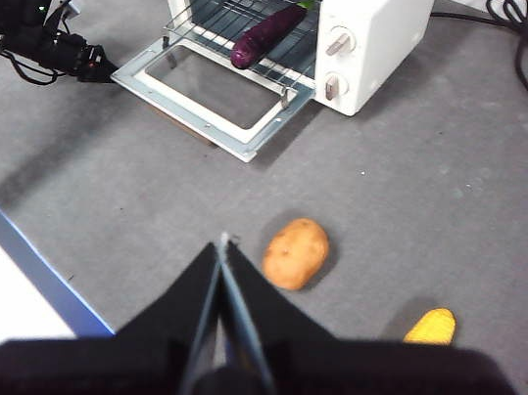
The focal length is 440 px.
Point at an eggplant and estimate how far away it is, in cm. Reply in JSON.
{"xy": [259, 41], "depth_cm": 61.6}
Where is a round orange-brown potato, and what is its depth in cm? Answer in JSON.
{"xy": [296, 252], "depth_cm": 49.6}
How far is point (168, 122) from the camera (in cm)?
70.1
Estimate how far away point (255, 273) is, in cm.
10.7
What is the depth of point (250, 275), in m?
0.11
